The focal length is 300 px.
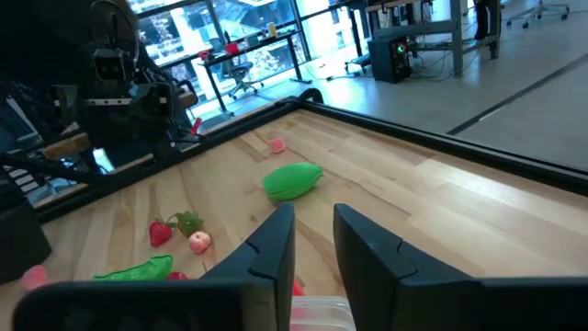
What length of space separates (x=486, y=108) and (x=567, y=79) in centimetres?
71.0

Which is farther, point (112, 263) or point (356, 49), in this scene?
point (356, 49)

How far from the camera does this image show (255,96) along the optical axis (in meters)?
4.311

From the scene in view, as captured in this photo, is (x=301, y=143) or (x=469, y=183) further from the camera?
(x=301, y=143)

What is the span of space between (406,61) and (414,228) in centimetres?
364.7

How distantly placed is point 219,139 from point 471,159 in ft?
1.859

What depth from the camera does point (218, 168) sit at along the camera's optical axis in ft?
2.077

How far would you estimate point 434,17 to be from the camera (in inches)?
138.10

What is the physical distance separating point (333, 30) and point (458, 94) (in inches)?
92.75

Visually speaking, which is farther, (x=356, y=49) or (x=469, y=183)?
(x=356, y=49)

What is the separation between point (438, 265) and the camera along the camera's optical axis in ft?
0.213

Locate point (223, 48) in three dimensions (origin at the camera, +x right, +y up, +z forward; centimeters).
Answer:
(-93.6, 160.1, 407.7)

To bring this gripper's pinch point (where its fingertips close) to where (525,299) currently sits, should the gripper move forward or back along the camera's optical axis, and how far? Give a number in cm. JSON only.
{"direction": "back", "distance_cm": 7.3}

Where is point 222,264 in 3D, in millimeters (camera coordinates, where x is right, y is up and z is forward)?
(-15, -21, 64)

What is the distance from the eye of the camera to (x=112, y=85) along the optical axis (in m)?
0.510

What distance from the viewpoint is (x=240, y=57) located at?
4.166 meters

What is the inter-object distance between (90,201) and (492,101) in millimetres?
2804

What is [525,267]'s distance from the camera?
0.254m

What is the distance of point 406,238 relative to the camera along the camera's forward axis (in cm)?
31.9

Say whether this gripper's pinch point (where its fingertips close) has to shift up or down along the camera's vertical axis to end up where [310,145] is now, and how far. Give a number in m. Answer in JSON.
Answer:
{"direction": "up", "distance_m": 0.058}

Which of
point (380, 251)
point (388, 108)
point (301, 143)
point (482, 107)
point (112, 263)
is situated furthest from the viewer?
point (388, 108)

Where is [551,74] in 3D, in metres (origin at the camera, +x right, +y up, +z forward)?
(2.236, 0.783, 2.557)

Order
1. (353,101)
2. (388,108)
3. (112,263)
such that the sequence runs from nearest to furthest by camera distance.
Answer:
(112,263)
(388,108)
(353,101)

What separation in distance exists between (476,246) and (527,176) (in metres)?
0.132

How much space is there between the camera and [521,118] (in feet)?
6.892

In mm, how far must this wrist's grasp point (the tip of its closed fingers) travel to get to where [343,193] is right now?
323

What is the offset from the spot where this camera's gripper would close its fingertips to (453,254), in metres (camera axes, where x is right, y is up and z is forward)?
(0.144, -0.066, 0.176)
